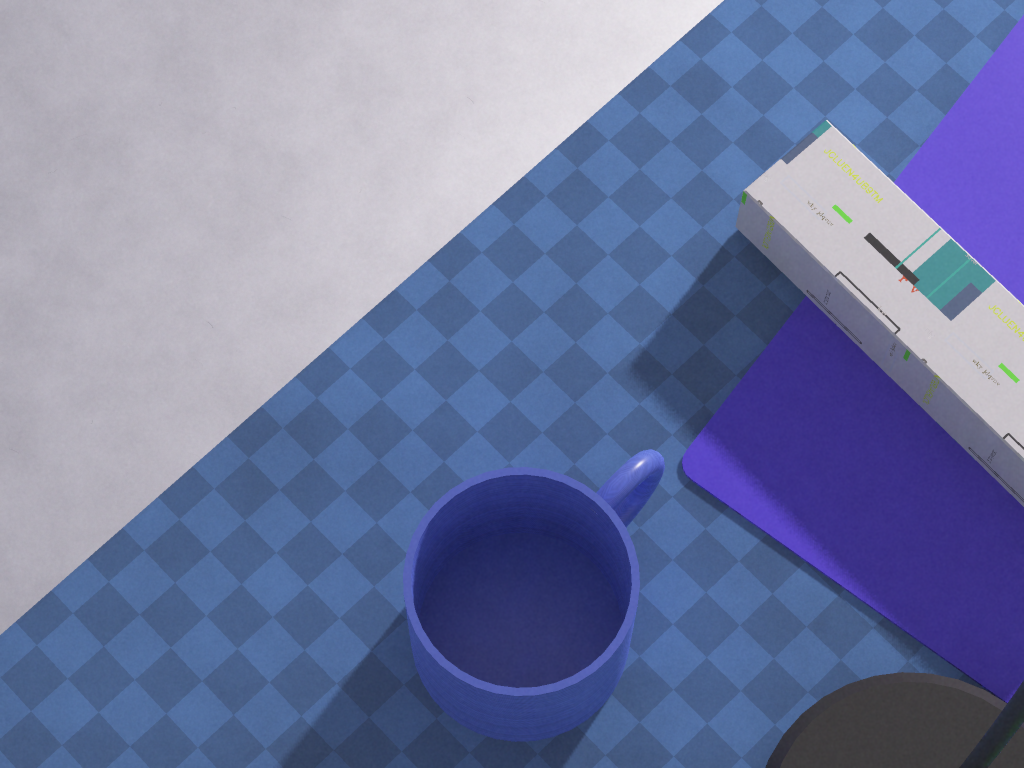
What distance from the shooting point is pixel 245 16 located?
2.080m

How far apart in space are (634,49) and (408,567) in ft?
4.019

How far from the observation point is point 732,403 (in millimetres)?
1009

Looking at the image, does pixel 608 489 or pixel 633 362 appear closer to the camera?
pixel 608 489

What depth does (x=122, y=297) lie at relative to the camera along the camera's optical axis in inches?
78.38

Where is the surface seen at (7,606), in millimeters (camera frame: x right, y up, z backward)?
(-391, -172, -1901)

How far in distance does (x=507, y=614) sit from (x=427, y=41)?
3.814ft

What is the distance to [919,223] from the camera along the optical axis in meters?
0.996

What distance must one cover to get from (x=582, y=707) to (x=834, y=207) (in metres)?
0.230

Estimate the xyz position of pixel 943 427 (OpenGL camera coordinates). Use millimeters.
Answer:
(176, -18, -1003)

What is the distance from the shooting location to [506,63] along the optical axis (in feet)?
6.775

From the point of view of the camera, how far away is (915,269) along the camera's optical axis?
3.245 feet

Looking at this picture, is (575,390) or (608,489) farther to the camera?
(575,390)

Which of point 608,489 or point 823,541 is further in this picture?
point 823,541

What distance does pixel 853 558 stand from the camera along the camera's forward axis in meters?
0.986

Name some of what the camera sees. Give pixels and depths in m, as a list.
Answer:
- mug (526, 596): 0.978 m

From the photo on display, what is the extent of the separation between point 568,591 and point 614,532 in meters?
0.069

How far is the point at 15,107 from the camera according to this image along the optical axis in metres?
2.050
